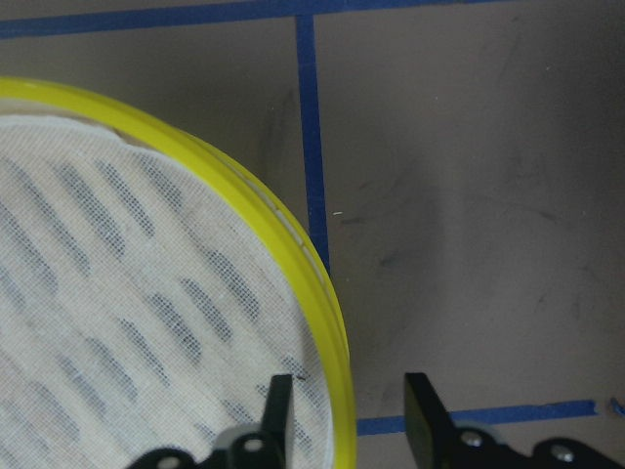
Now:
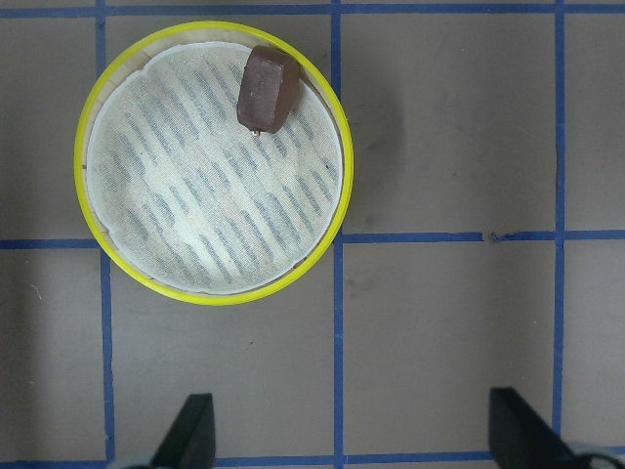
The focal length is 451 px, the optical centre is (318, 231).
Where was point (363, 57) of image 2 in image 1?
[361, 94]
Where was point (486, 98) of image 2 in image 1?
[596, 157]
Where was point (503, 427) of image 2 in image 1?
on the gripper
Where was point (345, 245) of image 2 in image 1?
hidden
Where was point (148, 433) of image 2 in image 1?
out of view
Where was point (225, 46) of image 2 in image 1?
[31, 126]
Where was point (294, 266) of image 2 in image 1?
out of view
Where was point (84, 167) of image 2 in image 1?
out of view
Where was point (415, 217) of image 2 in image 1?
[473, 382]
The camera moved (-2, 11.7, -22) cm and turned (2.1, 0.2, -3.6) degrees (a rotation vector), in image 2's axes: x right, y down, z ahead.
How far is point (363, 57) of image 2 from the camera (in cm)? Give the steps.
Match in image 1: (361, 94)
Lens distortion: small
Corrected for the turn = (361, 94) rotated by (-2.1, -0.2, 3.6) degrees = (367, 115)
Shift in y = 115 − 57 = 58 px
Pixels from centre = 115 − 231 = -116 px
Depth = (focal length × move down − pixels from centre × move ahead) / shift = (451 × 11.7 − (-116) × (-22)) / 58 = (5276.7 − 2552) / 58 = 2724.7 / 58 = 47.0 cm
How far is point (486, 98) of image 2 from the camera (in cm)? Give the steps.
Match in image 1: (596, 157)
Lens distortion: small
Corrected for the turn = (596, 157) rotated by (-2.1, -0.2, 3.6) degrees = (596, 191)
Shift in x = 596 − 486 = 110 px
Pixels from centre = 596 − 318 = 278 px
Depth = (focal length × move right − pixels from centre × move ahead) / shift = (451 × (-2) − 278 × (-22)) / 110 = (-902 − (-6116)) / 110 = 5214 / 110 = 47.4 cm
